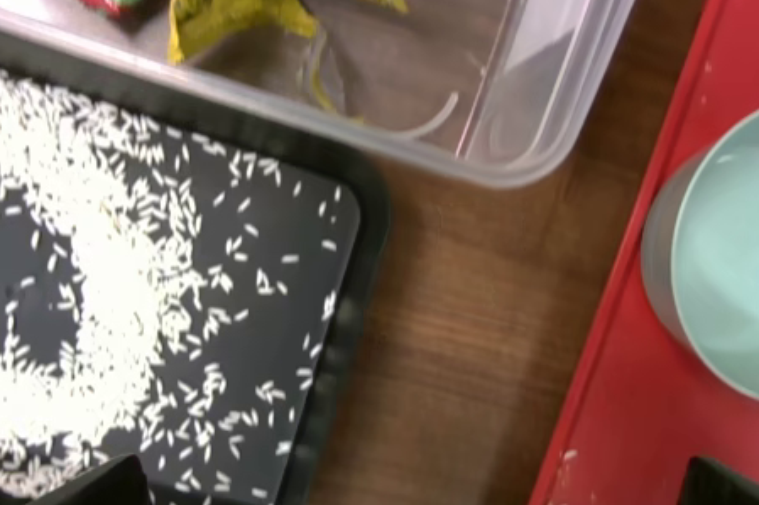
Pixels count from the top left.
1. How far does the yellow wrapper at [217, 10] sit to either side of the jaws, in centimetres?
6.6 centimetres left
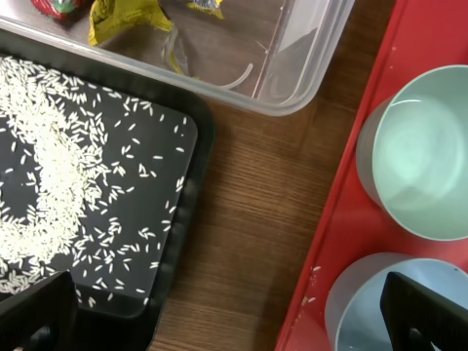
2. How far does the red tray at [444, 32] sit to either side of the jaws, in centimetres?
17.0 centimetres right
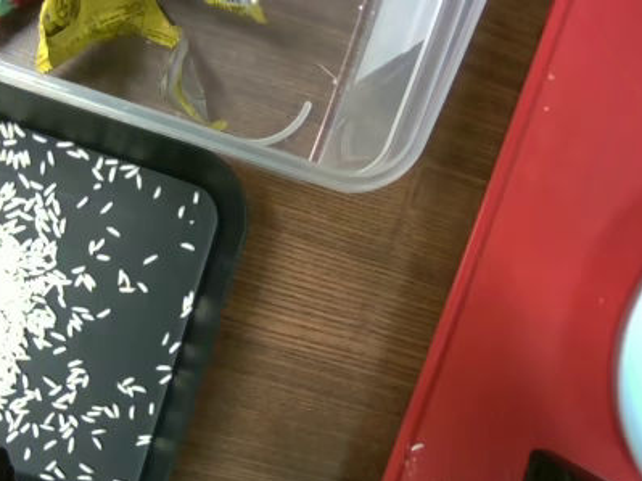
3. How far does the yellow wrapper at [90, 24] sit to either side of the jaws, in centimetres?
6.4 centimetres left
